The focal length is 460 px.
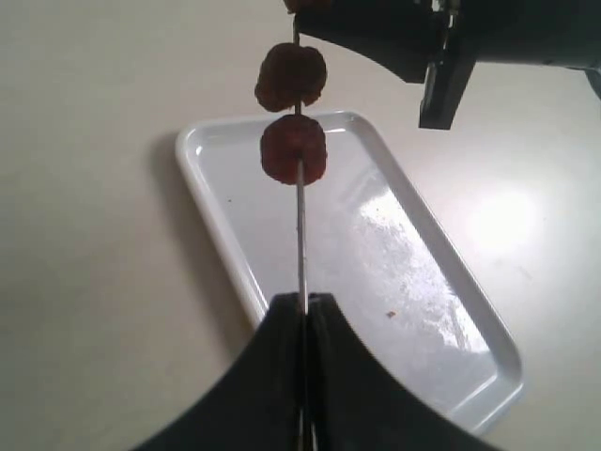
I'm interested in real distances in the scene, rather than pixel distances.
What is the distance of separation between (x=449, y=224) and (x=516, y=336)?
0.10 metres

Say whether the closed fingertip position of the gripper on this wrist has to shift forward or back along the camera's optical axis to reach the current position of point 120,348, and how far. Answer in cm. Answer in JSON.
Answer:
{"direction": "forward", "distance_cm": 10.9}

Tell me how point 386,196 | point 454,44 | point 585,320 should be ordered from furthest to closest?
point 585,320
point 386,196
point 454,44

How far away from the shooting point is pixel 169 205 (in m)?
0.28

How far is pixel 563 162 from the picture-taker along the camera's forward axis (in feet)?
1.88

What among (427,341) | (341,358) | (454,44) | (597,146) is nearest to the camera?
(341,358)

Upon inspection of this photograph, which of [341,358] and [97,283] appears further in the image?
[97,283]

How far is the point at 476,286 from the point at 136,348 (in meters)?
0.25

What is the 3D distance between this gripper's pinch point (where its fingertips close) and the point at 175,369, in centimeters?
14.2

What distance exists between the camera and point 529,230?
17.88 inches

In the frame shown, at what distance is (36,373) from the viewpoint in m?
0.21

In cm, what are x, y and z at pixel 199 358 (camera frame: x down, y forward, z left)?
(8.1, 24.4, 5.2)

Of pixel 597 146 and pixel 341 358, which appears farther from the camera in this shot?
pixel 597 146

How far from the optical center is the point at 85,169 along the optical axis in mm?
271

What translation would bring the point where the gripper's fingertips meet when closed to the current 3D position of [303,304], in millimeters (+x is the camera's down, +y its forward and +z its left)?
(-8, -12, 1)

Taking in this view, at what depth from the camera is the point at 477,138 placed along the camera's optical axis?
1.651ft

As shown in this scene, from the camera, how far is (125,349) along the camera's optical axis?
0.752ft

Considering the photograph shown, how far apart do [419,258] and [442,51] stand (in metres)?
0.18

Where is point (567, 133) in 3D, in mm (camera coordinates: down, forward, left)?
(-94, 621, -357)

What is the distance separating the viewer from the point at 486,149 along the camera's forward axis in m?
0.50

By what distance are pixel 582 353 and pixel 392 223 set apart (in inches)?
7.90

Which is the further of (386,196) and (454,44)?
(386,196)

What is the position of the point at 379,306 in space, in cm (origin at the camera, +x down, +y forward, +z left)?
(7.0, 31.5, -5.5)

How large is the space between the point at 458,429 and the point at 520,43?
7.33 inches

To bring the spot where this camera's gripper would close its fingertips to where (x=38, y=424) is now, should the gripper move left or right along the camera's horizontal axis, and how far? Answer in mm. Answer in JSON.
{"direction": "left", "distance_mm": 112}

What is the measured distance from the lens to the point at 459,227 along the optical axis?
1.331 feet
